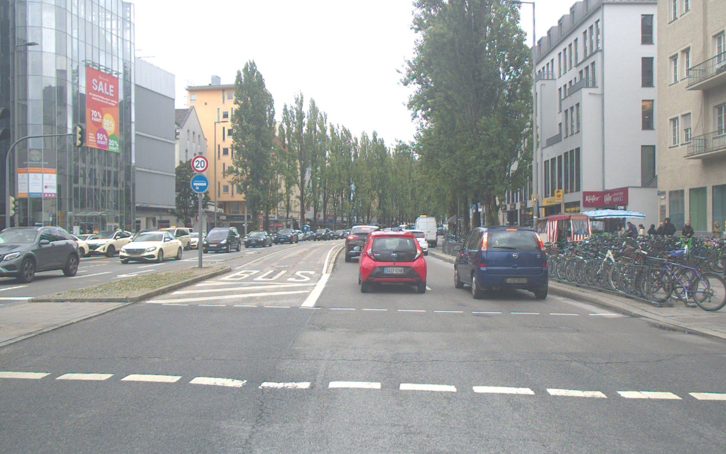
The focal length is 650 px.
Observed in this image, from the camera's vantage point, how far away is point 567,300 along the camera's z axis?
13962mm

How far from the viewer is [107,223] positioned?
6001cm

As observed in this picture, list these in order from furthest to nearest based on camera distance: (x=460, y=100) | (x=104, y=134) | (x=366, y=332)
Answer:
(x=104, y=134)
(x=460, y=100)
(x=366, y=332)

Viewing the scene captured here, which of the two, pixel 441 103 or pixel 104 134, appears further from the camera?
pixel 104 134

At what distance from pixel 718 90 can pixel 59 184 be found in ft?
160

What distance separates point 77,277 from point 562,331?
18.3 m

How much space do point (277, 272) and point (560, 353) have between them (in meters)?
15.3

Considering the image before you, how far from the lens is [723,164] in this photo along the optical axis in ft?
119

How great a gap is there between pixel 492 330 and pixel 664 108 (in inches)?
1531

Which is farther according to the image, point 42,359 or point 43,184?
point 43,184

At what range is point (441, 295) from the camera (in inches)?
607

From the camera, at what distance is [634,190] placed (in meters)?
48.6

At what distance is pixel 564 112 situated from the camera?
58.1 m

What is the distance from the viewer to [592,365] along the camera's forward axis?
24.2 ft

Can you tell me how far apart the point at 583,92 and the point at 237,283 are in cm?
4320

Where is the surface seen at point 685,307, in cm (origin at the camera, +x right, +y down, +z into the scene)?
(609, 146, 1214)

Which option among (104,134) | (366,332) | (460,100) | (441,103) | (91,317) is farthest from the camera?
(104,134)

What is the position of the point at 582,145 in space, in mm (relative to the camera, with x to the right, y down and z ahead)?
(18217, -6461, 53471)

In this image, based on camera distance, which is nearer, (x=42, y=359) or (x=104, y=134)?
(x=42, y=359)

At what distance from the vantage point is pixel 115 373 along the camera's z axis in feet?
22.9

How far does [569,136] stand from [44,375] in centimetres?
5485

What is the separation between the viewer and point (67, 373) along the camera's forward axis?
23.2 ft

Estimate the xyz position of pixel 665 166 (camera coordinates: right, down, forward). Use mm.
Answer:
(20231, -3843, 43066)
